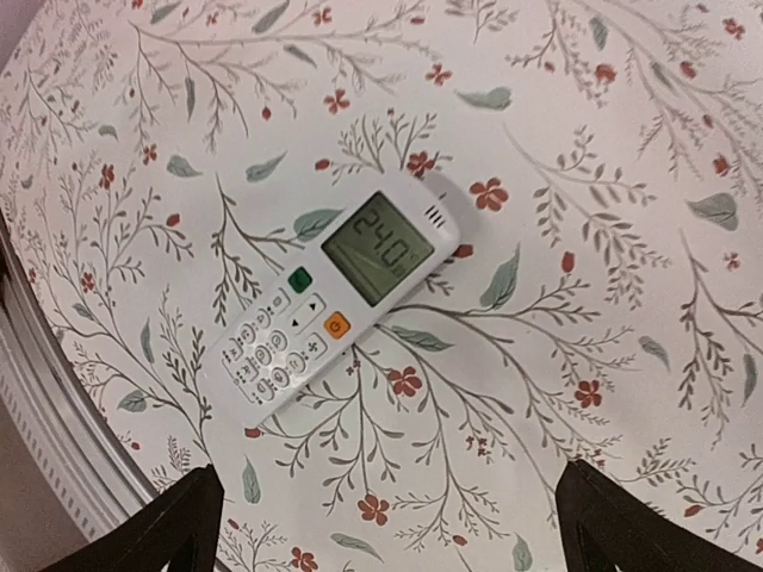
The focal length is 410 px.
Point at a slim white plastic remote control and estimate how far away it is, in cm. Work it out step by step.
Position in the image: (394, 235)
Edges: (292, 260), (359, 334)
Size in pixels = sqrt((359 - 292)^2 + (334 - 260)^2) = 100 px
Real size ≈ 4.5 cm
Depth = focal length * real size / size in pixels = 410 * 4.5 / 100 = 18.4 cm
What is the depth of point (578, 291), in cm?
17.2
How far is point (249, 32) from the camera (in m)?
0.214
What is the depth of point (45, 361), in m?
0.255
